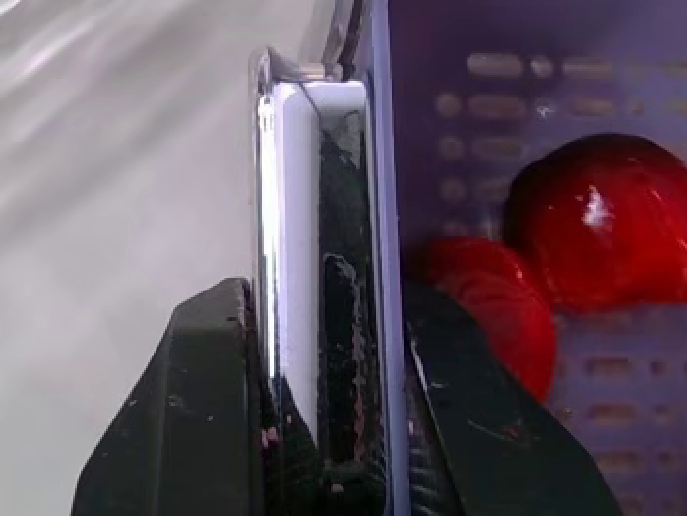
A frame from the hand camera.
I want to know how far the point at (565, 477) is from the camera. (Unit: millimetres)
around 65 millimetres
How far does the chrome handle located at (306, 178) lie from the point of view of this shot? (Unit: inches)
around 2.8 inches
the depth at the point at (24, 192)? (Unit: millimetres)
around 138 millimetres
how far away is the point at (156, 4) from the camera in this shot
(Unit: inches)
around 5.8 inches
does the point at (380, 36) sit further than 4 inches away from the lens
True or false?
false
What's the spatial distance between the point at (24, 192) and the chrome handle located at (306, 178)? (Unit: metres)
around 0.088 metres
